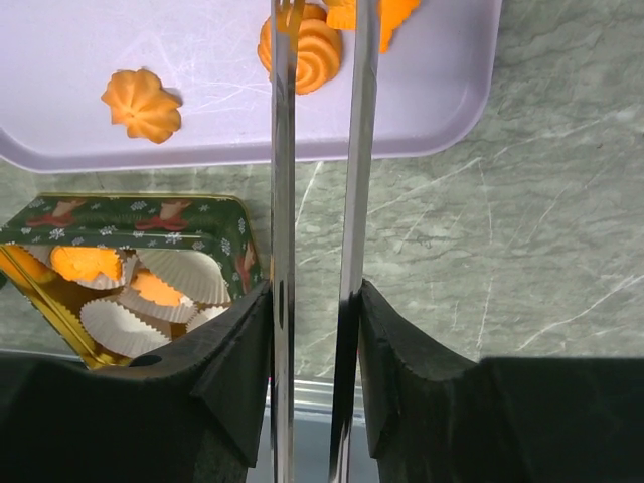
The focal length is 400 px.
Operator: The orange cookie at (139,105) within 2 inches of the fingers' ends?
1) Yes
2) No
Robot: 2)
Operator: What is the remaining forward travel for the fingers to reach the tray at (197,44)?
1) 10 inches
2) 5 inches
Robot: 2)
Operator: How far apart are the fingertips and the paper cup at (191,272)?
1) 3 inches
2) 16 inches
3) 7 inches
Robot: 3)
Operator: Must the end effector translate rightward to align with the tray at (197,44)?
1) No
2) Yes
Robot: 1)
